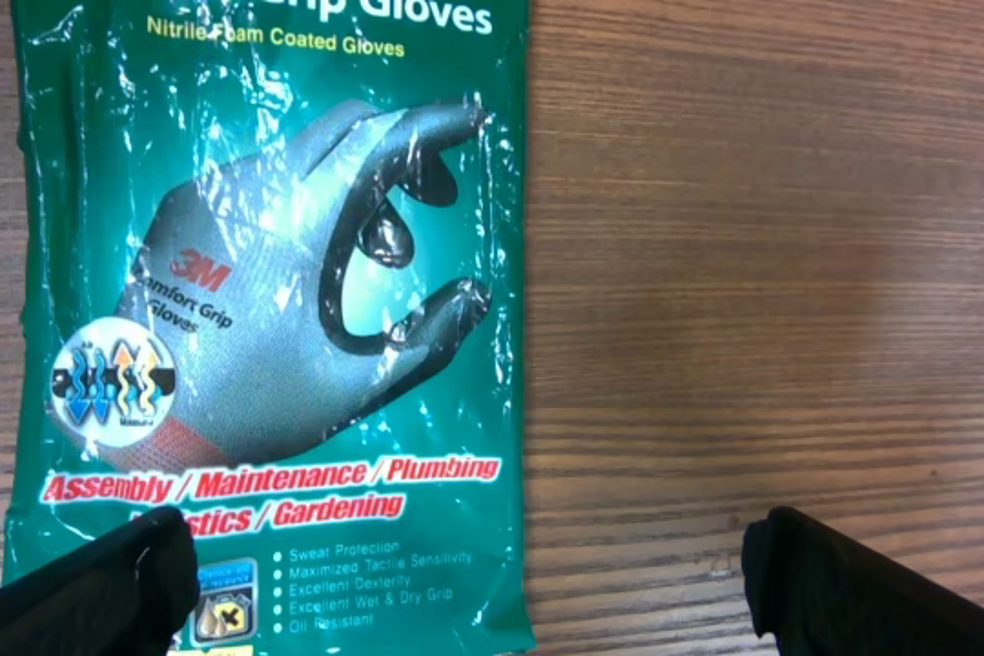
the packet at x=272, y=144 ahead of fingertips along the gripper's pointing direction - 8.7cm
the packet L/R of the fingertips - left
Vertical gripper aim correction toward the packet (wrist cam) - up
